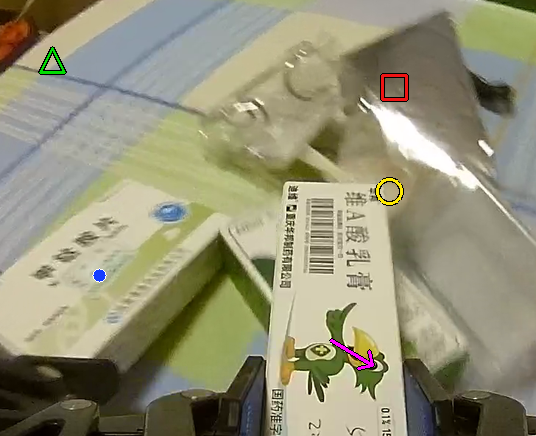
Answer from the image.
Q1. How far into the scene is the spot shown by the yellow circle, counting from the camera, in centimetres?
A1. 27.1

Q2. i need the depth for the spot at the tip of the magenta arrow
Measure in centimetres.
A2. 13.0

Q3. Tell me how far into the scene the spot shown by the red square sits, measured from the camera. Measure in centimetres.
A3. 30.0

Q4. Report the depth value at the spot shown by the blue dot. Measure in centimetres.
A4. 22.7

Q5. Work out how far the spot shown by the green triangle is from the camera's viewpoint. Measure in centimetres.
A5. 45.8

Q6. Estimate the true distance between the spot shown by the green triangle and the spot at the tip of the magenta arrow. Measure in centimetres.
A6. 43.4

